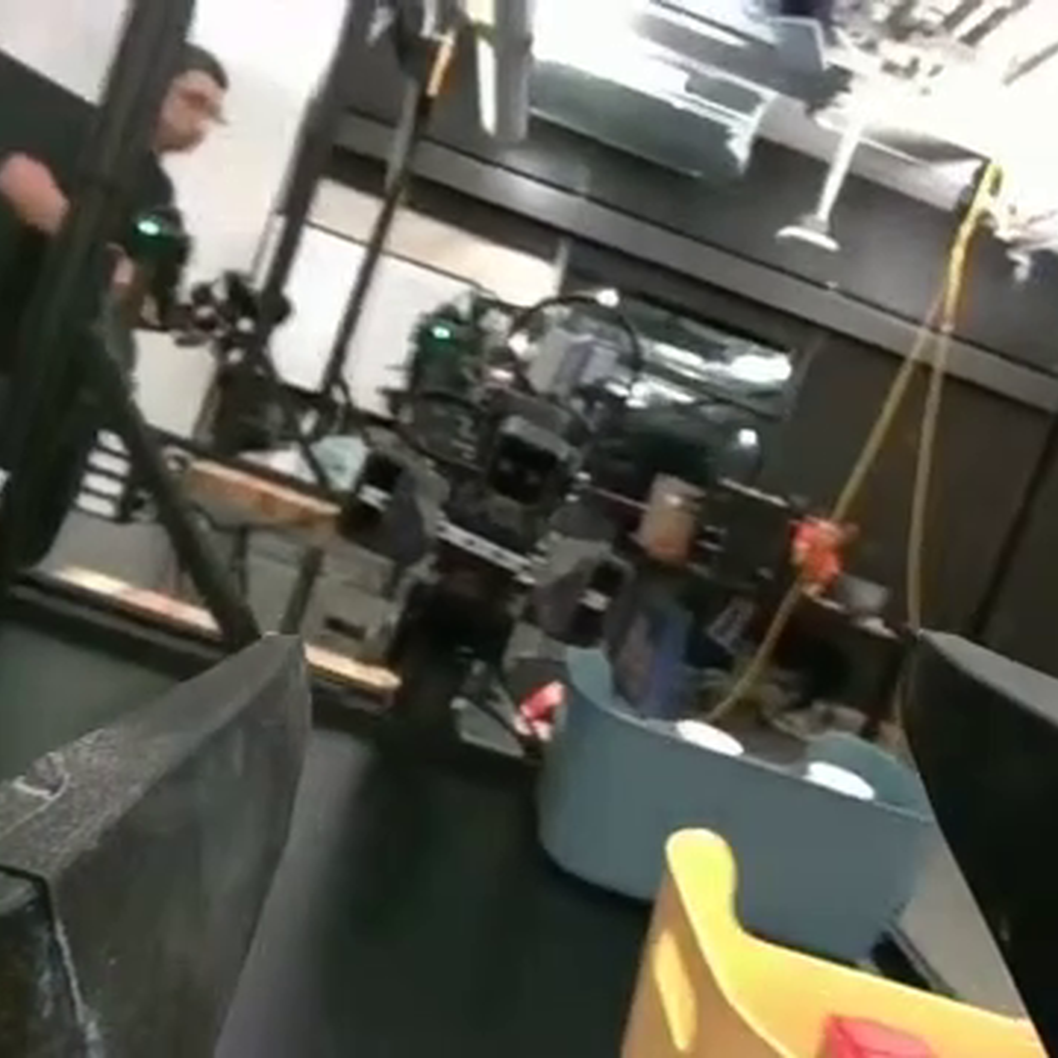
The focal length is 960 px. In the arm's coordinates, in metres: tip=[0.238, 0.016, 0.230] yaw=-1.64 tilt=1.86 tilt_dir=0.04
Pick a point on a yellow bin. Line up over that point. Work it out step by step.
Yellow bin: at (736, 997)
Where the gripper would land: below the picture
Error right in the picture ≈ 0.098 m
Error up in the picture ≈ 0.184 m
Picture right, in the arm's axes = (cos(yaw), sin(yaw)) = (cos(-1.64), sin(-1.64)) = (-0.069, -0.998)
Picture up, in the arm's axes = (-sin(yaw), cos(yaw)) = (0.998, -0.069)
Move = error right × picture right + error up × picture up = 0.098 × (-0.069, -0.998) + 0.184 × (0.998, -0.069) = (0.177, -0.111) m
Goal = tip + move = (0.238, 0.016) + (0.177, -0.111) = (0.415, -0.095) m
Distance to move = √(0.177² + (-0.111)²) = 0.209 m
Lined up before the move (within 0.02 m)? 0.209 ≥ 0.02, so no
